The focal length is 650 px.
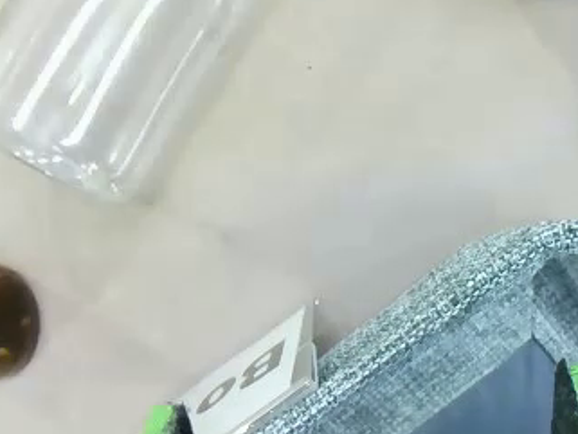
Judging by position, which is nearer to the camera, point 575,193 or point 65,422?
point 575,193

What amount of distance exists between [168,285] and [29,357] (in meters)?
0.078

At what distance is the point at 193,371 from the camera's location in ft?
0.849

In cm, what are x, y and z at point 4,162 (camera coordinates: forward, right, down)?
(29.2, -13.6, -2.6)

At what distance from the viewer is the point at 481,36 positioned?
0.247 meters

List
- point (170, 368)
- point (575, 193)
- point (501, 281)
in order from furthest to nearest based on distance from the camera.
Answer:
point (170, 368), point (575, 193), point (501, 281)

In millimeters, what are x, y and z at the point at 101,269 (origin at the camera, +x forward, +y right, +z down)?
(273, -81, 22)

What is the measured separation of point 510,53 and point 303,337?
138 mm

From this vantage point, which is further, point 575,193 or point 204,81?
point 204,81

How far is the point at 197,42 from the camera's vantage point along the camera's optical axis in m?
0.273

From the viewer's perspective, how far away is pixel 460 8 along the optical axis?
250 mm

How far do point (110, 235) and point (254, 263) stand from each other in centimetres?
6.6

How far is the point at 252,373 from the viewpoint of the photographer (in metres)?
0.212

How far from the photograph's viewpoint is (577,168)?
23.3 centimetres

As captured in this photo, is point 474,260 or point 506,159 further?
point 506,159

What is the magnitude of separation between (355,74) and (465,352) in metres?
0.116

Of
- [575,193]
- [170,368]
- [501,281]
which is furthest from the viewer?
[170,368]

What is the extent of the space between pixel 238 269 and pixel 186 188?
4.1 cm

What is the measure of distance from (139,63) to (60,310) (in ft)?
0.374

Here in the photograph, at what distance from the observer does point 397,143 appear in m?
0.250

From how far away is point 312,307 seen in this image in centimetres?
24.8

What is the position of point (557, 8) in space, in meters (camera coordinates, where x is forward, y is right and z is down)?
(0.241, 0.108, -0.086)

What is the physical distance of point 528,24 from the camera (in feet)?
0.796
